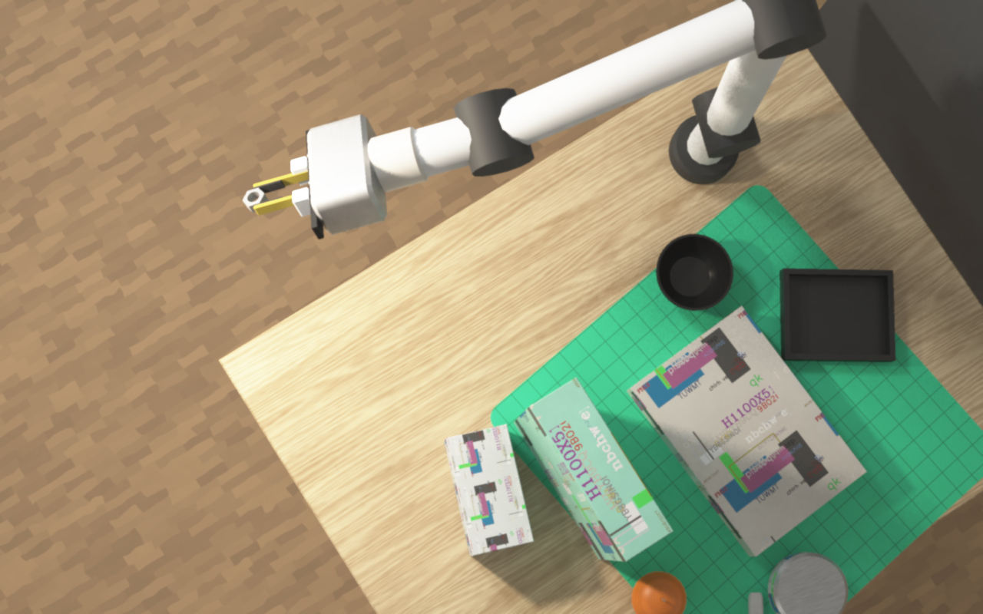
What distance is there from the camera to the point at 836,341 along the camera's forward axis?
187.3cm

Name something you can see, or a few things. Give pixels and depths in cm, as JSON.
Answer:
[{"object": "can", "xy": [807, 585], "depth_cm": 179.8}, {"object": "nut", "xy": [253, 196], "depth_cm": 152.6}]

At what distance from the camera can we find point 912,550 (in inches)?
102.04

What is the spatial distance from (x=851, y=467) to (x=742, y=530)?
0.145m

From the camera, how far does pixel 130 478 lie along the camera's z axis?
2534mm

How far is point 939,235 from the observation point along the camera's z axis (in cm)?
222.1

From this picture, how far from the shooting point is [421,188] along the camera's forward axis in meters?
2.629

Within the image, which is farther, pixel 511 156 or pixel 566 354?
pixel 566 354

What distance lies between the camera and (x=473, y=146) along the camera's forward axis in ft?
4.802

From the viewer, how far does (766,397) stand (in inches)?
71.90

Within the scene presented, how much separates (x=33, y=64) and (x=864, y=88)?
1.329 metres

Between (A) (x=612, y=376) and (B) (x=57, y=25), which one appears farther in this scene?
(B) (x=57, y=25)

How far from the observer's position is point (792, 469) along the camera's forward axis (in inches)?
71.51

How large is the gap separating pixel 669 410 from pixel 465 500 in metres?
0.256

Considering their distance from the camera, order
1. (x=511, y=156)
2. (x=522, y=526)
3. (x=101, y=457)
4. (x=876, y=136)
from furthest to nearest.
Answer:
(x=101, y=457), (x=876, y=136), (x=522, y=526), (x=511, y=156)

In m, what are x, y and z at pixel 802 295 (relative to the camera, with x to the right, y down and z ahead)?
(0.363, -0.013, 1.878)

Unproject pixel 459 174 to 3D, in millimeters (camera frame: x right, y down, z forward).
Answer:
(-52, -217, 2636)

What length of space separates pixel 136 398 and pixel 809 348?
1.159 meters
